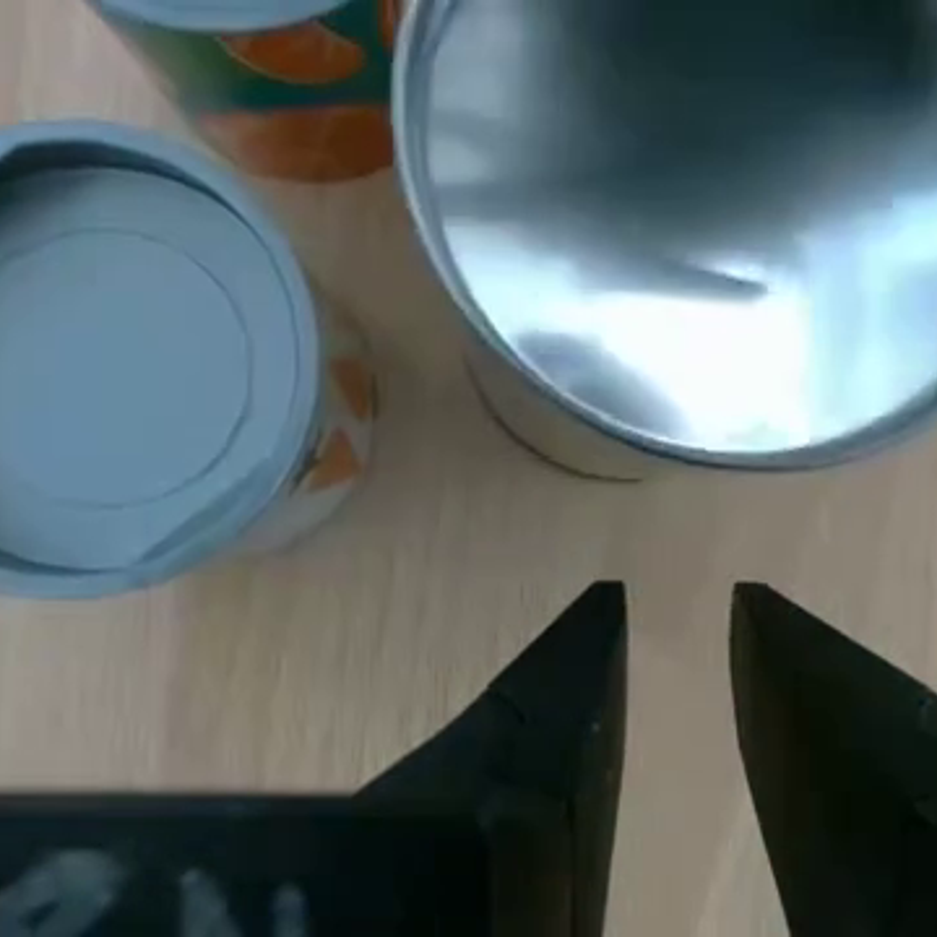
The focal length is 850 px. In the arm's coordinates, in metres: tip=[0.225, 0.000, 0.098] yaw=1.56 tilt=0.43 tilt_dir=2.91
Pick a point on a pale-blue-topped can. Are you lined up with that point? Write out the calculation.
Pale-blue-topped can: pixel (66, 352)
Where the gripper would land: (592, 565)
Gap right in the picture: about -0.083 m
Gap up in the picture: about 0.035 m
Picture right, in the arm's axes = (cos(yaw), sin(yaw)) = (cos(1.56), sin(1.56)) = (0.011, 1.000)
Picture up, in the arm's axes = (-sin(yaw), cos(yaw)) = (-1.000, 0.011)
Move = gap right * picture right + gap up * picture up = -0.083 * (0.011, 1.000) + 0.035 * (-1.000, 0.011) = (-0.036, -0.083) m
Target = tip + move = (0.225, 0.000) + (-0.036, -0.083) = (0.189, -0.083) m
Distance to move = sqrt((-0.036)^2 + (-0.083)^2) = 0.090 m
Lined up (within 0.02 m)? 0.090 >= 0.02, so no
